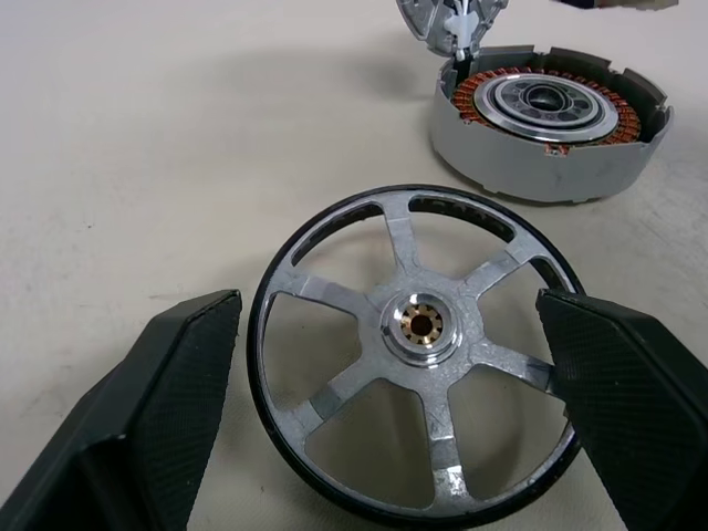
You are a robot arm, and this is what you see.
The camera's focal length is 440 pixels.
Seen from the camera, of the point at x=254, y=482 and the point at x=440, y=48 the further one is the point at x=440, y=48.
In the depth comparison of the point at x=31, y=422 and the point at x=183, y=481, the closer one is the point at x=183, y=481.
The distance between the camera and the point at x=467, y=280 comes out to 10.9 cm.
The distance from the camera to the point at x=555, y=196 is 16.5 cm.
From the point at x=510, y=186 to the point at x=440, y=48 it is 7.2 cm.
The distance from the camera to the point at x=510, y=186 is 16.7 cm.
